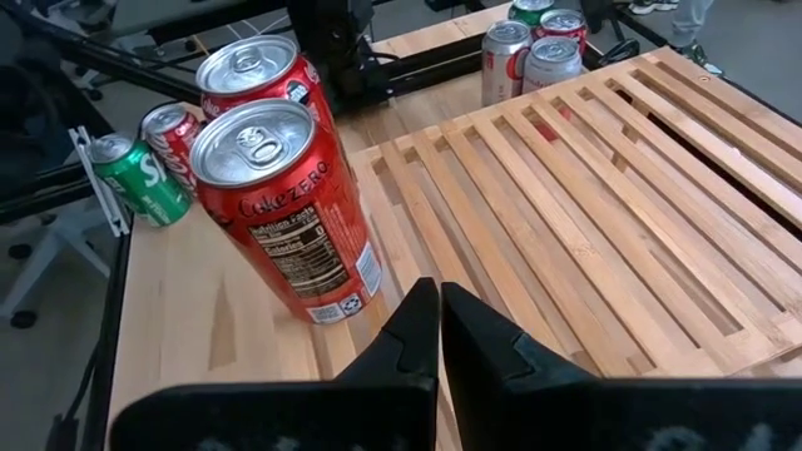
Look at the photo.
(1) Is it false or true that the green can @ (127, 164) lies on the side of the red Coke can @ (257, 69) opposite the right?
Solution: true
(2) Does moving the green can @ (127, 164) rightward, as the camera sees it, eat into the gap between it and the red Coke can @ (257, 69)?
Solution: yes
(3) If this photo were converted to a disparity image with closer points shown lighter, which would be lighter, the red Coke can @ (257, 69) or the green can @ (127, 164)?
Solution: the red Coke can
